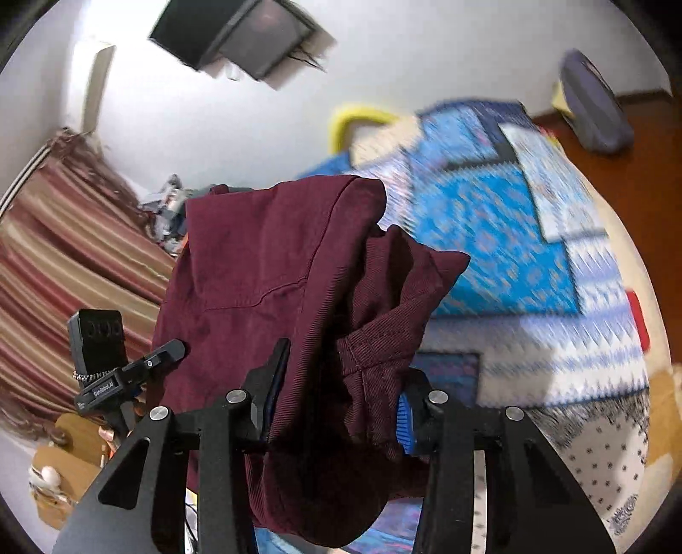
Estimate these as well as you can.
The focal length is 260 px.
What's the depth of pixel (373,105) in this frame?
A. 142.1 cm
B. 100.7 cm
B

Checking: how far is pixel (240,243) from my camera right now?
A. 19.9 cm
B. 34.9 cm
A

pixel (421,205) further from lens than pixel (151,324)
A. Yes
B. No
B

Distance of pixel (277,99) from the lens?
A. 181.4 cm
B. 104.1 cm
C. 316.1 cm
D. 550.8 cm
B

